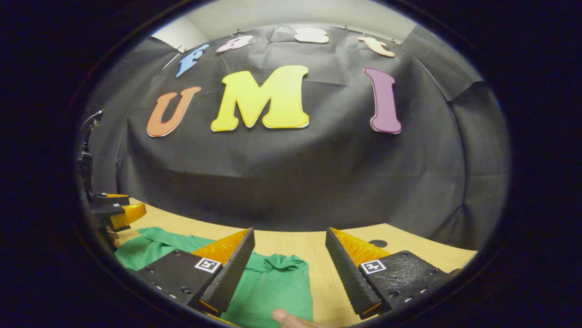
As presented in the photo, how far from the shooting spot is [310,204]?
0.447m

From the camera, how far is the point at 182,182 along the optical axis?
430mm

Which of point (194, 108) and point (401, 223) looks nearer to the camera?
point (401, 223)

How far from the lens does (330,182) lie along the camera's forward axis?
1.457 ft

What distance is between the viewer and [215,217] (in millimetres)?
439

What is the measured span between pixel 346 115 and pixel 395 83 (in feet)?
1.113

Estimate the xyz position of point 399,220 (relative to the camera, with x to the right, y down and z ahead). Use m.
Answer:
(0.409, 0.228, 0.412)

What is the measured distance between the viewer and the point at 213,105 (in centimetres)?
45.8

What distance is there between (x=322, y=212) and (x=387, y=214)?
25.8cm

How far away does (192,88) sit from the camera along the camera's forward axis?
1.534 feet

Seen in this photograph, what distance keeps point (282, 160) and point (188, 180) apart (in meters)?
0.359

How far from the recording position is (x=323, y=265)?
0.226 meters

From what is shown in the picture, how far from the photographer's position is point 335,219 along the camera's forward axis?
1.462 feet

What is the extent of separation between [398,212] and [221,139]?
2.337 feet

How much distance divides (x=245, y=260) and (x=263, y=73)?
650 mm

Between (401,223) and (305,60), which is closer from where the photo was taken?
(401,223)

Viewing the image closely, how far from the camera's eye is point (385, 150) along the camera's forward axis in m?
0.426

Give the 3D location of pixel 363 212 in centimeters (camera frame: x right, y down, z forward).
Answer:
(24.4, 17.1, 44.0)

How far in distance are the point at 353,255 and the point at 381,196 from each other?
1.450 ft

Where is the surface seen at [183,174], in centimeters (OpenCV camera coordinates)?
(-40.5, 2.7, 42.9)
